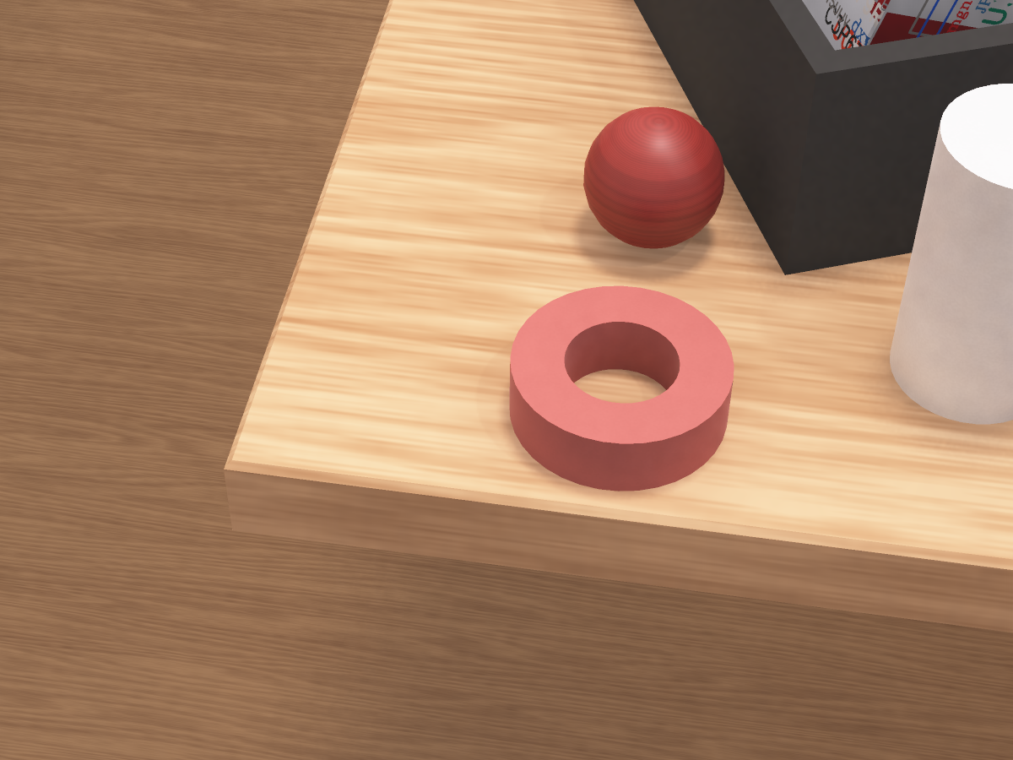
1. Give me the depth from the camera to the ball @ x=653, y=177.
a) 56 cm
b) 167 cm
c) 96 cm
a
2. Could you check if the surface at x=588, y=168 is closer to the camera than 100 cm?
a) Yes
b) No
a
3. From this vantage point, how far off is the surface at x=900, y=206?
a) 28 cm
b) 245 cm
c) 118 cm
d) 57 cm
d
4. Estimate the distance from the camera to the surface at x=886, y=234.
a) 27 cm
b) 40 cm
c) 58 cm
c
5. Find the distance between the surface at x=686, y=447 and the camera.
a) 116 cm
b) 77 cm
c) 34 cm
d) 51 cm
d
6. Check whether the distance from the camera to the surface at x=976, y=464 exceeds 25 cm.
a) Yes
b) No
a
